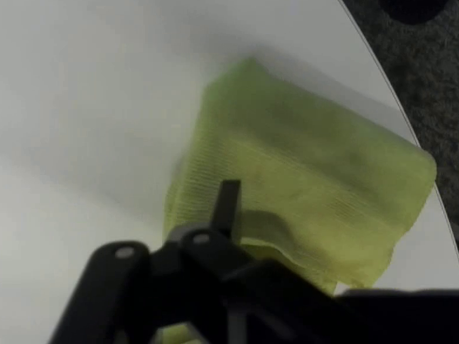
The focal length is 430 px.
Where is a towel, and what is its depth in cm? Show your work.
Pixel: (336, 178)
Edge pixels: (191, 140), (413, 222)
Apparent span = √((413 − 191)² + (222 − 140)²) = 237 px
Actual span ≈ 13.0 cm
Distance from the camera = focal length × actual span ÷ apparent span = 430 × 13.0 ÷ 237 = 23.6 cm
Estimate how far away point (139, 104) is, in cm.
22.1
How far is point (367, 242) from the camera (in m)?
0.236
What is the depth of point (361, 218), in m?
0.232
